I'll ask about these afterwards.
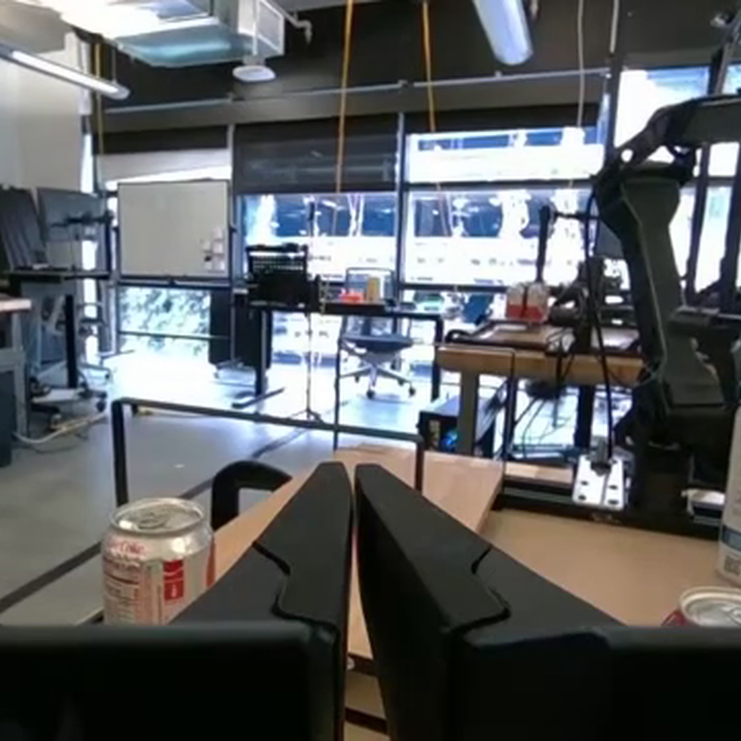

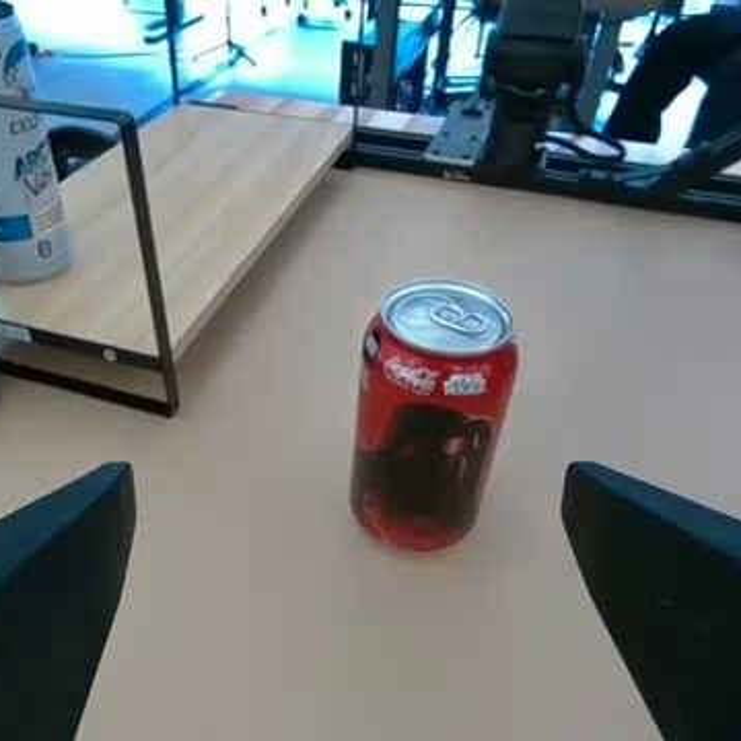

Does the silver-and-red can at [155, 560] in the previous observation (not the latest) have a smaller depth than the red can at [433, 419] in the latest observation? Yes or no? No
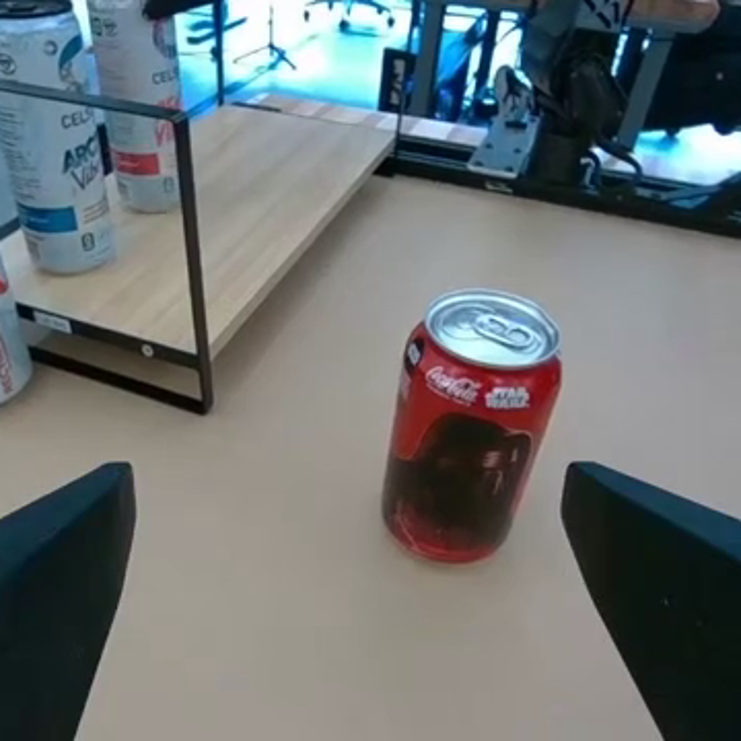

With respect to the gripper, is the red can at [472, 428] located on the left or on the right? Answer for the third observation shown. right
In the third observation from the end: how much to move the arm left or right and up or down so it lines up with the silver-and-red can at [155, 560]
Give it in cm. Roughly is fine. left by 8, down by 17
